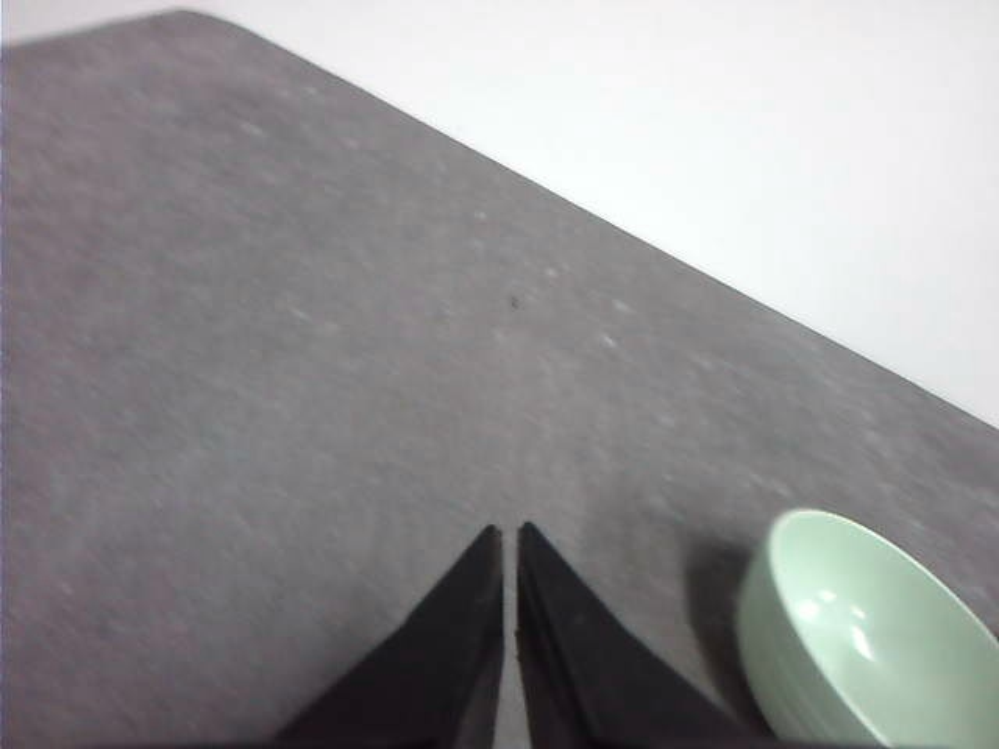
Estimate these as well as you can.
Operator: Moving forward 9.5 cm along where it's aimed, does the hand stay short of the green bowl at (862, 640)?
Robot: yes
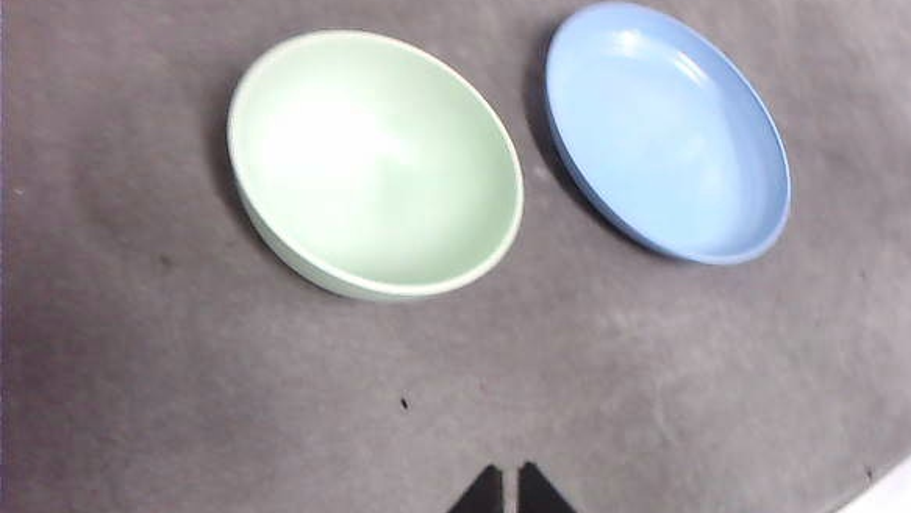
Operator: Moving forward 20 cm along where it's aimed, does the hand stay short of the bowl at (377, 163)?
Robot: yes
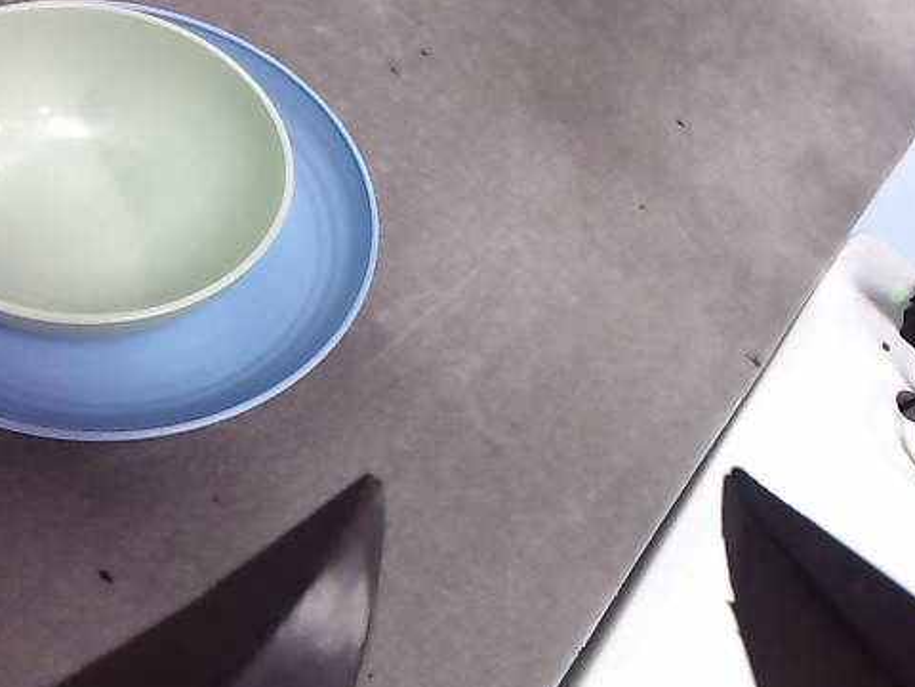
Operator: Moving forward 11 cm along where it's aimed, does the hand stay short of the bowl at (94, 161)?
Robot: yes
